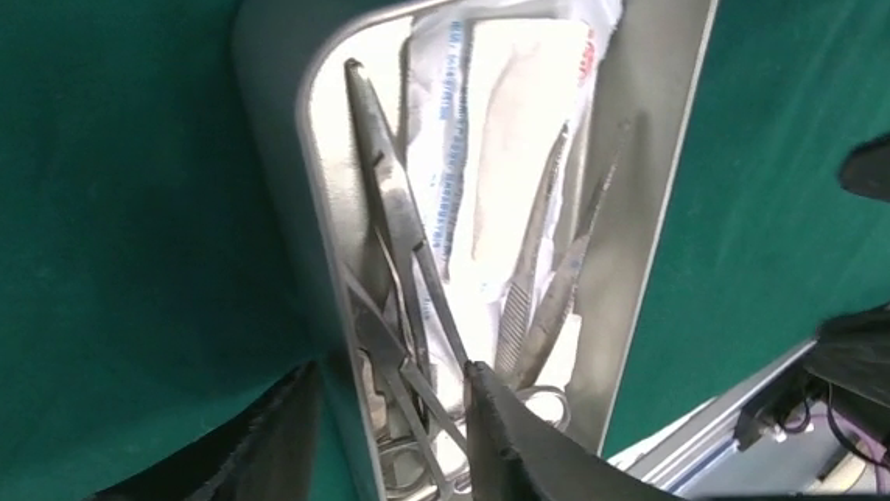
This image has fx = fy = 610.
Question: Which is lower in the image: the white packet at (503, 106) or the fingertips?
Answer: the fingertips

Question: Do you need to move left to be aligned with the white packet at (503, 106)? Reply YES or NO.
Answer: NO

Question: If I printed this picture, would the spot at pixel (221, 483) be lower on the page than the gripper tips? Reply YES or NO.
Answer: YES

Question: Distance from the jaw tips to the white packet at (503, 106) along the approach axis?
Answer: about 0.029 meters

